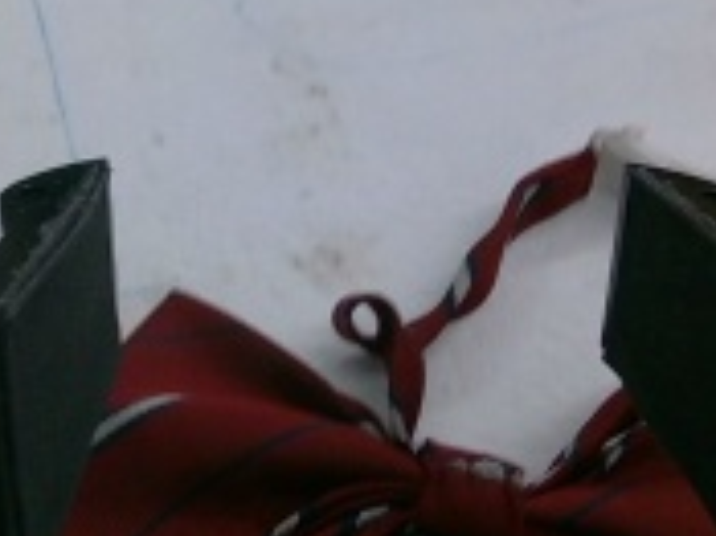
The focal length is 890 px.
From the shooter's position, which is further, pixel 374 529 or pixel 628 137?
pixel 628 137

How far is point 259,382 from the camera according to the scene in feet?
0.493

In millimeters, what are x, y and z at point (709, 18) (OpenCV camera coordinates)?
(95, -68, 245)

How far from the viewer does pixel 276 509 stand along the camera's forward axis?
0.132 meters

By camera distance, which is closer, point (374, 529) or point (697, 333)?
point (697, 333)

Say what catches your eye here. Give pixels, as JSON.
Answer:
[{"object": "bow tie", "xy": [394, 509]}]

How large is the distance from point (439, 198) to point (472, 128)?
2.5 cm

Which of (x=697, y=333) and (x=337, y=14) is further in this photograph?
(x=337, y=14)

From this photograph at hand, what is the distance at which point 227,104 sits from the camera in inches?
8.35

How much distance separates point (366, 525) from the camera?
130 millimetres

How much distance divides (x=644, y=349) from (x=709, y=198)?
18 millimetres

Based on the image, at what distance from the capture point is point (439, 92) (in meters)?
0.219

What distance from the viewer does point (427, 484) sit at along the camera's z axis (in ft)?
0.433

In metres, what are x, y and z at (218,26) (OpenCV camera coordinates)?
(-0.038, -0.065, 0.234)

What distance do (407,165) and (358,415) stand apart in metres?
0.073

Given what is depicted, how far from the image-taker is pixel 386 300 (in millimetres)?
169

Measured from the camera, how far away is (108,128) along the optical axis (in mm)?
204

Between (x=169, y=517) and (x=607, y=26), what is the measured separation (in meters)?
0.176
